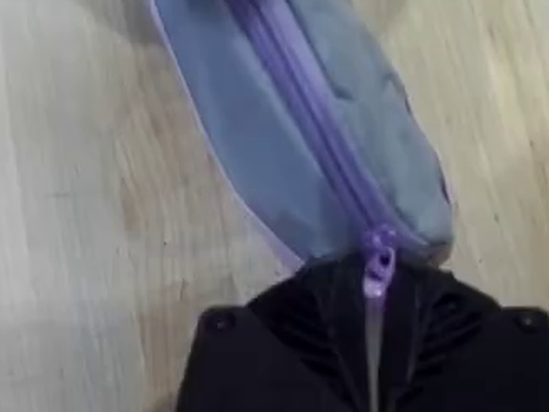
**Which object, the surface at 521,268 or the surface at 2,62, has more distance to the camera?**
The surface at 2,62.

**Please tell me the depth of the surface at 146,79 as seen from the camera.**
About 31.2 cm.

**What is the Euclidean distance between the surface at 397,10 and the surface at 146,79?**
About 12.6 cm.

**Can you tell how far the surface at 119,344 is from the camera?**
About 29.2 cm.

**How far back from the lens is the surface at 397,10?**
About 29.7 cm.

